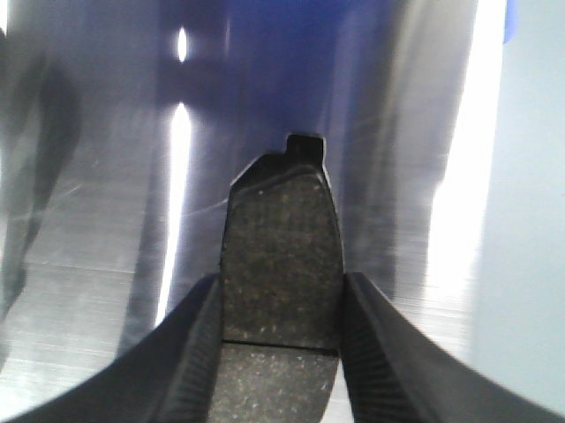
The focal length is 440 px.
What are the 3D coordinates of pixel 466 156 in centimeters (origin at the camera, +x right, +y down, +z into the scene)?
(11.5, -2.6, 27.4)

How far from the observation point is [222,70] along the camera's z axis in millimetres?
311

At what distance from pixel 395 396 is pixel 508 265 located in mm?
966

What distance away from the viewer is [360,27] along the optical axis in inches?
10.36

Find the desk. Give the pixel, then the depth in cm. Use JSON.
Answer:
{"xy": [98, 221], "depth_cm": 26.8}

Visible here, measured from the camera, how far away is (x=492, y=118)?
0.881 ft

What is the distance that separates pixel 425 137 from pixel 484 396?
0.220 m

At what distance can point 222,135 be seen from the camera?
31.3 cm

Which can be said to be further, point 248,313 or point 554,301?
point 554,301

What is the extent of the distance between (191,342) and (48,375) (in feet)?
0.896

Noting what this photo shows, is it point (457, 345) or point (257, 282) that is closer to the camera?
point (257, 282)

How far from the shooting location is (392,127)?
0.266 m

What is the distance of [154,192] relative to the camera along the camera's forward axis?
0.880ft

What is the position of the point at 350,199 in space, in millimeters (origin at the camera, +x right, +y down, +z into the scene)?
(44, 1, 280)

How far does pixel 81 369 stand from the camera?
29.8 centimetres

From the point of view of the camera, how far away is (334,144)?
271mm

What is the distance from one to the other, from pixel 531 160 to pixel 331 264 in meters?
0.969

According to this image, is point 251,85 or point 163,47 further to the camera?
point 251,85
